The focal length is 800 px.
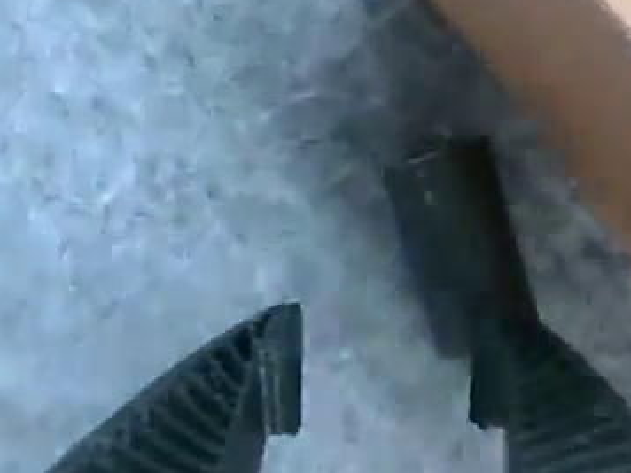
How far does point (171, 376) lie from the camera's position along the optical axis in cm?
11.0

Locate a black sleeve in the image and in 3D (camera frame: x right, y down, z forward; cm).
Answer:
(451,227), at (2.3, -0.1, 13.7)

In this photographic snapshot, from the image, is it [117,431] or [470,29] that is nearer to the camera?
[117,431]

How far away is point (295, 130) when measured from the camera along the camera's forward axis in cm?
14.8

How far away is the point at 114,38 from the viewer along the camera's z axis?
0.493 ft

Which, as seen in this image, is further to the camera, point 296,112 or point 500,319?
point 296,112

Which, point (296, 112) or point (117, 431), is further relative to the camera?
point (296, 112)

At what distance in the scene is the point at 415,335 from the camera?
0.147 meters

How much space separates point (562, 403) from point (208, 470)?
43 millimetres

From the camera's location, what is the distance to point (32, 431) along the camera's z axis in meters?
0.153

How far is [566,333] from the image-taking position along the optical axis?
145 mm

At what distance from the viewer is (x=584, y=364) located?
0.353ft

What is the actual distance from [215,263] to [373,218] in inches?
1.17

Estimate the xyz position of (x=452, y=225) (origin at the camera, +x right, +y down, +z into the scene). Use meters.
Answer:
(0.024, -0.002, 0.137)

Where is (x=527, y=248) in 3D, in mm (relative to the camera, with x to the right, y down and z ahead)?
(39, 2, 145)

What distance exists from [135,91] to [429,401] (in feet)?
0.257

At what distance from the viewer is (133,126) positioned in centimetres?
15.0

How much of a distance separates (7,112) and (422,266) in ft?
0.264
